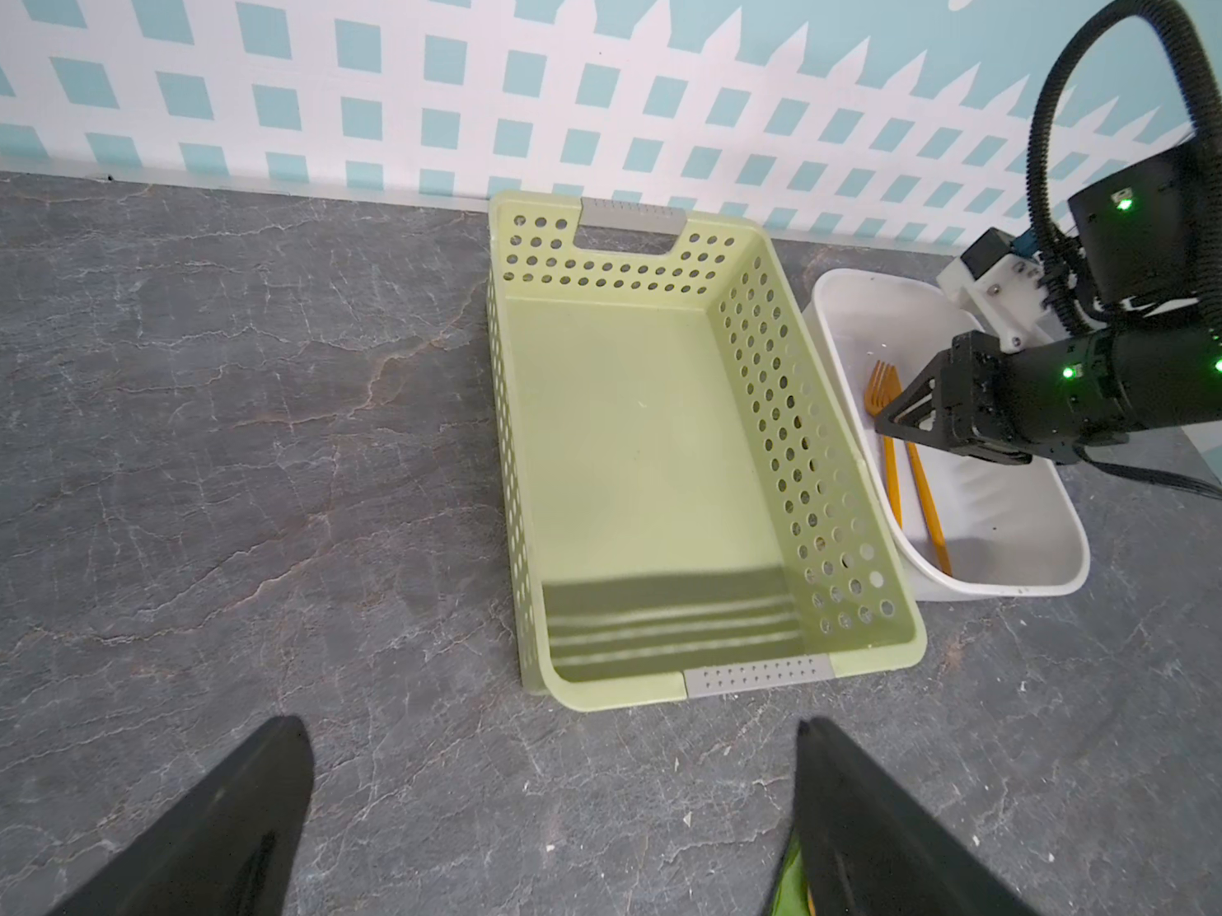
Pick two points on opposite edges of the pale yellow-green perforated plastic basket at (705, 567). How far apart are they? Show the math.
Real size ≈ 29.8 cm
Edge pixels: (681, 212), (726, 692)
Apparent size = √((726 - 681)² + (692 - 212)²) = 482 px
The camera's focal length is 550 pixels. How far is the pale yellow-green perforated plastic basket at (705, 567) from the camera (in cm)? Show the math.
Depth = focal length × real size / apparent size = 550 × 29.8 / 482 = 34.0 cm
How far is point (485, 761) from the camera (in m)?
0.29
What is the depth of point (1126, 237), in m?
0.27
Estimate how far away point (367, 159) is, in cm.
45.9
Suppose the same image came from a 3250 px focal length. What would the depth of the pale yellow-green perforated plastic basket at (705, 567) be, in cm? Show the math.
Depth = focal length × real size / apparent size = 3250 × 29.8 / 482 = 200.9 cm
